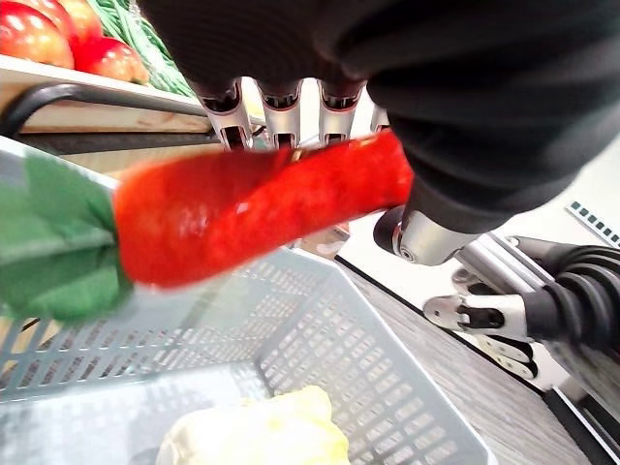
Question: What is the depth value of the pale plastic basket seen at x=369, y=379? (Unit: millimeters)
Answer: approx. 336 millimeters

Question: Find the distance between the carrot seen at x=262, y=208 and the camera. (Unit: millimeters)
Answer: approx. 144 millimeters

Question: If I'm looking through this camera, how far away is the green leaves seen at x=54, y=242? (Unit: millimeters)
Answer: approx. 132 millimeters

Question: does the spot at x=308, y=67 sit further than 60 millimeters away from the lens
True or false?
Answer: true

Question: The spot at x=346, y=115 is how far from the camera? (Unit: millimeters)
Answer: approx. 137 millimeters

